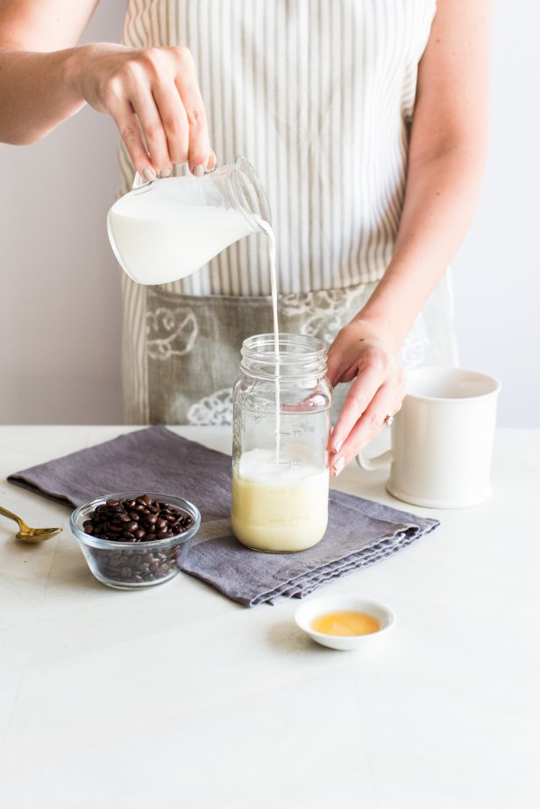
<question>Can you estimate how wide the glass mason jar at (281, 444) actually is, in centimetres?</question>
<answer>About 7.8 centimetres.</answer>
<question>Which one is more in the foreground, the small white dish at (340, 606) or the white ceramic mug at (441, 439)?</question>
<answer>The small white dish.</answer>
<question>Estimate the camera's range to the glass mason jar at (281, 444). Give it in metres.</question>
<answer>About 1.201 metres.</answer>
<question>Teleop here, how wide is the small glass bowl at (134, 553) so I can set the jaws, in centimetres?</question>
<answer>About 8.4 centimetres.</answer>
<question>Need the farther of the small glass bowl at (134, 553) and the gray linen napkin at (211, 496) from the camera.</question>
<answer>The gray linen napkin.</answer>
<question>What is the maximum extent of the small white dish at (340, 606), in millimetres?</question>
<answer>About 75 millimetres.</answer>
